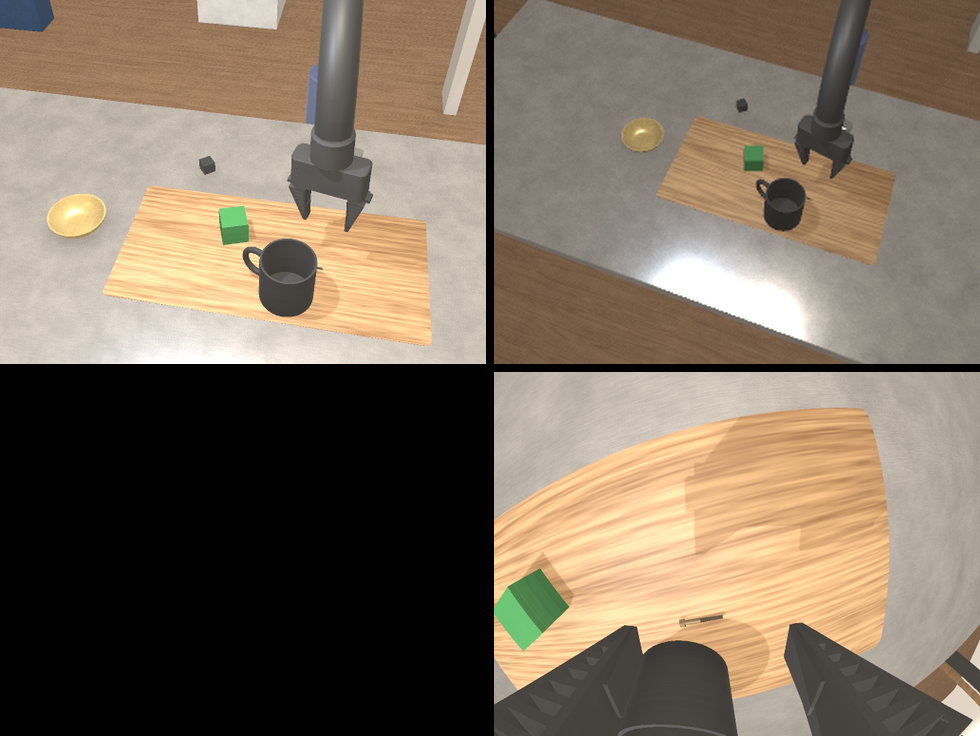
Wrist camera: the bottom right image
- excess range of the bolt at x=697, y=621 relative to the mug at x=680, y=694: 4.6cm
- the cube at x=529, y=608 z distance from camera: 10.4cm
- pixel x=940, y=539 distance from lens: 19.3cm
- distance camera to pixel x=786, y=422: 13.7cm
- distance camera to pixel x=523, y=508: 11.8cm
